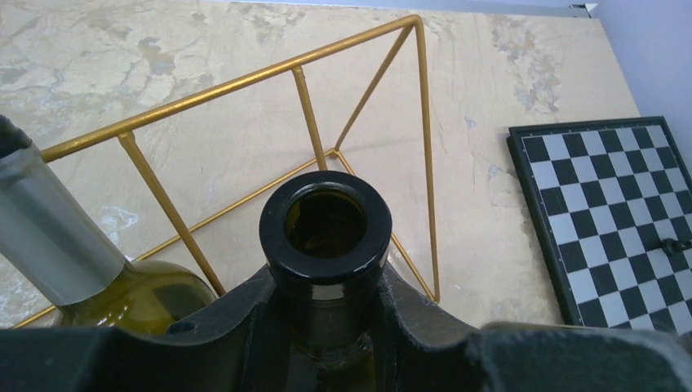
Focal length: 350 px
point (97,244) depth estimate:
13.7 cm
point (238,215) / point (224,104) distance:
12.4 cm
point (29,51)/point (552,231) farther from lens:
Point (552,231)
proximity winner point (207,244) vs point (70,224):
Point (70,224)
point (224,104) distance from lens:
37.7 cm
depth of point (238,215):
34.9 cm
